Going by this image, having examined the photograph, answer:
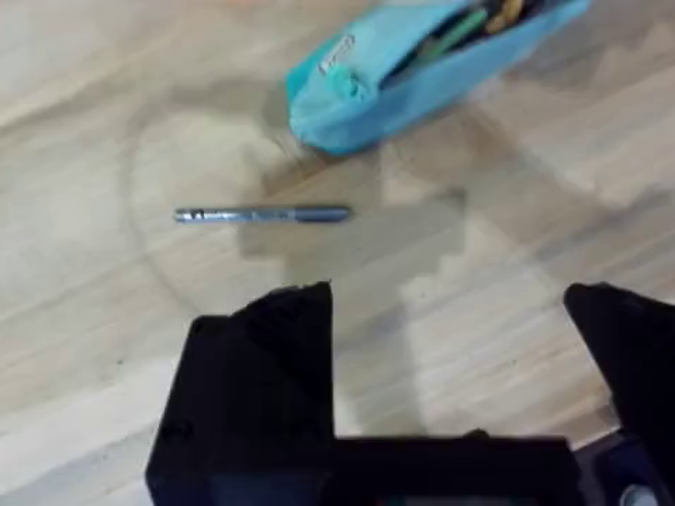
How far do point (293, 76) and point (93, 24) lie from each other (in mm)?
156

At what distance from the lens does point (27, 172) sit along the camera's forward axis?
1.325ft

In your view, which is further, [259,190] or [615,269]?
[615,269]

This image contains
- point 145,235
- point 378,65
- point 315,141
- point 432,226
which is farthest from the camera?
point 432,226

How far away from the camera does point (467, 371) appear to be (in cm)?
48.2

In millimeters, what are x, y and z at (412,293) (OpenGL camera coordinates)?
(68, -36, -460)

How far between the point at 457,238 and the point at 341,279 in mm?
110

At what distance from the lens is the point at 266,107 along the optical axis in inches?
16.39

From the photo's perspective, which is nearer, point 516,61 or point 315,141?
point 315,141

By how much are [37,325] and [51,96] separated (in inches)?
7.34

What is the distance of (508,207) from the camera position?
456 mm

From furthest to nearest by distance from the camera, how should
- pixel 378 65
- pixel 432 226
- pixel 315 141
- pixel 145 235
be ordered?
pixel 432 226
pixel 145 235
pixel 315 141
pixel 378 65

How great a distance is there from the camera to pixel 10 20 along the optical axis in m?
0.384

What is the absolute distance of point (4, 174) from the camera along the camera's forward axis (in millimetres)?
402

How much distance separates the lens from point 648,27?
0.441 metres

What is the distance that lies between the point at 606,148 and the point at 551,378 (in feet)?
0.720

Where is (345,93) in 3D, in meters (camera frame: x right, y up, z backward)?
(0.005, 0.103, -0.333)

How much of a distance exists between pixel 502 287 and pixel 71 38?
0.412 meters

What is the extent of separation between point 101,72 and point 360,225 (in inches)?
9.37

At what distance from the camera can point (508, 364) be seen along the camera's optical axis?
19.09 inches

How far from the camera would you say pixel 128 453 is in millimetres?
456

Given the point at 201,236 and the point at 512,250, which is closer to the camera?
the point at 201,236

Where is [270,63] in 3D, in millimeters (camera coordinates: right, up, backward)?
(-53, 151, -411)
